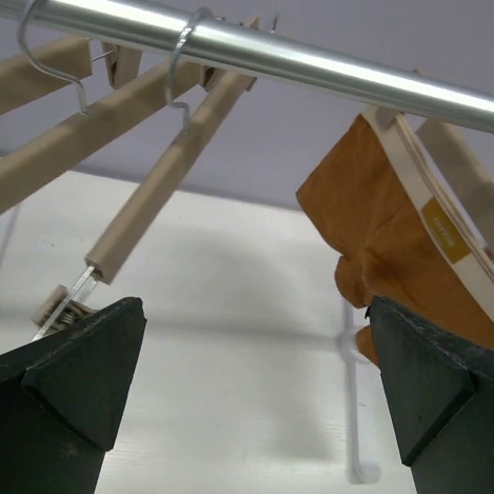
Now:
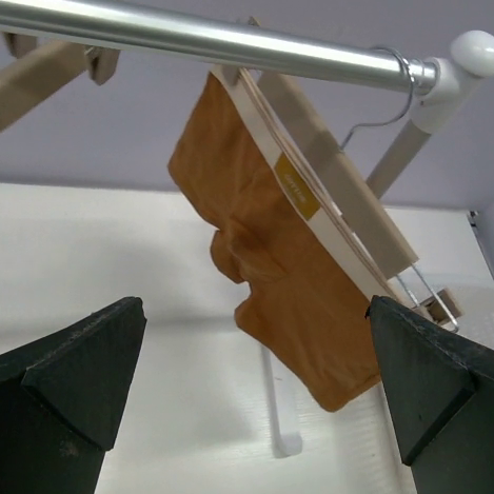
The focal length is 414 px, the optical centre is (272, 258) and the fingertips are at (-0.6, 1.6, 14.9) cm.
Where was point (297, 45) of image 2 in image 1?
[474, 99]
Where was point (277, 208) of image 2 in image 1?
[419, 247]
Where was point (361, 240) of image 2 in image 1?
out of view
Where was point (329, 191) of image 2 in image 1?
[486, 240]
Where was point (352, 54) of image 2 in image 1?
out of view
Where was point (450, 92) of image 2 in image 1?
out of view
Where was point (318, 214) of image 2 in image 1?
[466, 259]
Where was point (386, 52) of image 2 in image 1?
out of view
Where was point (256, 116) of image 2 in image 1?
[407, 159]
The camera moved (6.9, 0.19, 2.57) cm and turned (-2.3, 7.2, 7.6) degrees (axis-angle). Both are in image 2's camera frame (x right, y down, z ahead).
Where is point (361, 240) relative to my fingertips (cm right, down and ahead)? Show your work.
In image 1: out of view, so can't triangulate
Depth ≈ 27.6 cm
Right of the camera = (x − centre x) × depth / focal length = (361 − 272) × 27.6 / 414 = 5.9 cm
Down from the camera = (y − centre y) × depth / focal length = (240 − 258) × 27.6 / 414 = -1.2 cm
Offset = (right, down, depth) − fingertips = (5.9, -1.2, 27.6) − (-0.6, 1.6, 14.9) = (6.5, -2.8, 12.7) cm
If I closed now, would that point be between the fingertips? no
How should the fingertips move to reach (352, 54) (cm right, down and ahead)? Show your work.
In image 1: out of view, so can't triangulate
Depth ≈ 21.7 cm
Right of the camera = (x − centre x) × depth / focal length = (352 − 272) × 21.7 / 414 = 4.2 cm
Down from the camera = (y − centre y) × depth / focal length = (54 − 258) × 21.7 / 414 = -10.7 cm
Offset = (right, down, depth) − fingertips = (4.2, -10.7, 21.7) − (-0.6, 1.6, 14.9) = (4.8, -12.3, 6.8) cm
If I closed now, would that point be between the fingertips? no
